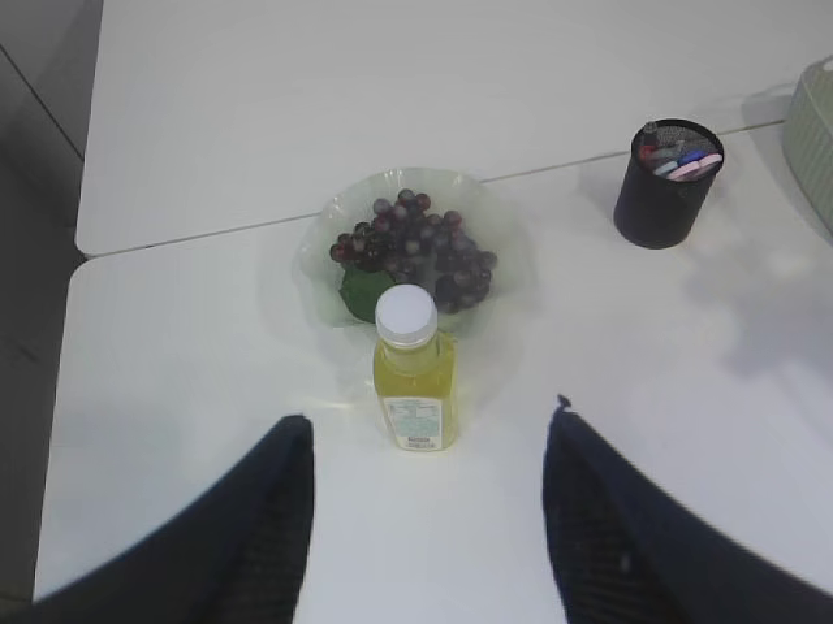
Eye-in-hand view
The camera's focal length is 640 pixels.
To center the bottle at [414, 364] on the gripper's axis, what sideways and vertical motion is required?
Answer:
Left by 0.6 cm / down by 13.4 cm
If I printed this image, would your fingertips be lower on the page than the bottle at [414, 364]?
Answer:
Yes
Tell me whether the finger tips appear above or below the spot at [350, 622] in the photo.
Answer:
Above
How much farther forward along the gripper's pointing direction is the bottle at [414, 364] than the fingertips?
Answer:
29.2 cm
